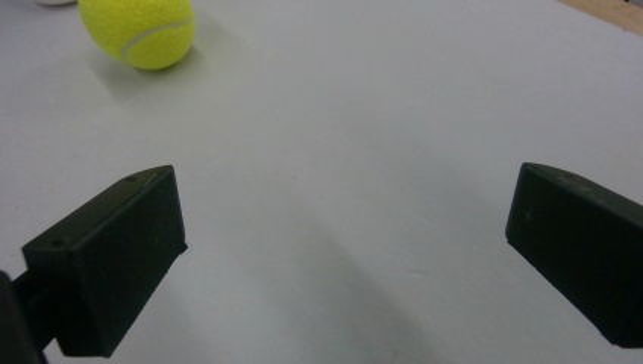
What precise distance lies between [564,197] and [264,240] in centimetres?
12.8

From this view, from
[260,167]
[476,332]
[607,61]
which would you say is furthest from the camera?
[607,61]

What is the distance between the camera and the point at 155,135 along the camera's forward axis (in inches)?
8.04

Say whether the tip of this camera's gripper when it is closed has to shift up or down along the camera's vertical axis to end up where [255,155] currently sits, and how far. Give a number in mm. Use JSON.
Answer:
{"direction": "up", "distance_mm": 22}

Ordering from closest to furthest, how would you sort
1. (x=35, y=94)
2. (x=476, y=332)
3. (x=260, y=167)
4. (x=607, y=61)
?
(x=476, y=332) < (x=260, y=167) < (x=35, y=94) < (x=607, y=61)

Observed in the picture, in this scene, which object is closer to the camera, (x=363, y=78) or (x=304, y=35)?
(x=363, y=78)

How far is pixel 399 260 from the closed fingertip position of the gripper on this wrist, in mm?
66

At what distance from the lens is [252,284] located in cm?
15.5

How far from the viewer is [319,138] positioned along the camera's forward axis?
0.205 meters

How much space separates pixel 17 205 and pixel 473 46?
0.320 meters

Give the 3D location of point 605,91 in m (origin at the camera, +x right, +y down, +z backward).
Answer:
(0.202, -0.064, -0.232)

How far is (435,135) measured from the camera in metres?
0.207

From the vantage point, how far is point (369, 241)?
6.59 inches

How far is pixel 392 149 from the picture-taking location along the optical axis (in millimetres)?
201

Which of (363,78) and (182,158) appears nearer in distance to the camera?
(182,158)

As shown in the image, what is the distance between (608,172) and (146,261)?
24.2cm

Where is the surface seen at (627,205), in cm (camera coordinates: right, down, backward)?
(6.2, 0.5, -6.7)

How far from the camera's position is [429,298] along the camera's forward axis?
152 mm

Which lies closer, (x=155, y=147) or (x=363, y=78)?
(x=155, y=147)

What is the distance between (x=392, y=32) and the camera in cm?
26.8

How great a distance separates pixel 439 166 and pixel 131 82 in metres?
0.215

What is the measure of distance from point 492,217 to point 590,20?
23.5 cm

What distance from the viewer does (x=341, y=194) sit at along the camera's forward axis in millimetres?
183

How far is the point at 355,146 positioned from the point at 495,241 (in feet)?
0.303

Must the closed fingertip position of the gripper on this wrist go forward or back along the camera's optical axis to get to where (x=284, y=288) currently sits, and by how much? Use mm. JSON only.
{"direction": "forward", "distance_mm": 42}

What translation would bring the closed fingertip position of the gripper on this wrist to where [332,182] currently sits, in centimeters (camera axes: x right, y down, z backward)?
(-0.2, -0.6, -7.5)

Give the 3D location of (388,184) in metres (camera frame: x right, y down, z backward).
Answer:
(0.038, 0.001, -0.187)
